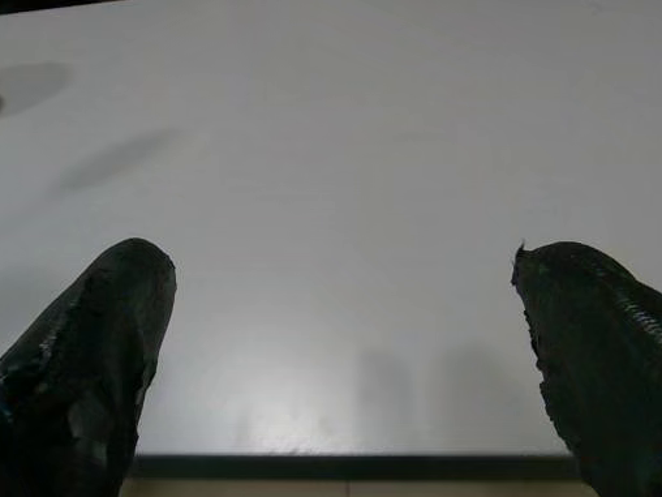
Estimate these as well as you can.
Prompt: the point at (8, 275) further than 20 centimetres from cam
Response: yes

Prompt: depth of the point at (407, 210)
Report lengths in cm.
Response: In camera coordinates, the point at (407, 210) has a depth of 25.0 centimetres.

Prompt: Give the 3D distance separating the point at (587, 410) and the point at (407, 210). Report lengths in cm.
Response: A straight line from the point at (587, 410) to the point at (407, 210) would be 17.7 centimetres long.

Prompt: Let me know the depth of the point at (78, 181). Report lengths in cm.
Response: From the viewpoint of this photo, the point at (78, 181) is 30.9 centimetres away.

Prompt: Which one is closer up, the point at (587, 410) or the point at (437, 181)?
Response: In this photo, of the point at (587, 410) and the point at (437, 181), the one closer to the camera is the point at (587, 410).

Prompt: What's the distance from my viewpoint to the point at (347, 444)? Report lengths in cm.
Response: The distance from the camera to the point at (347, 444) is 16.3 centimetres.

Prompt: Depth reading at the point at (29, 375)? Report lengths in cm.
Response: The camera sees the point at (29, 375) at a depth of 6.1 centimetres.

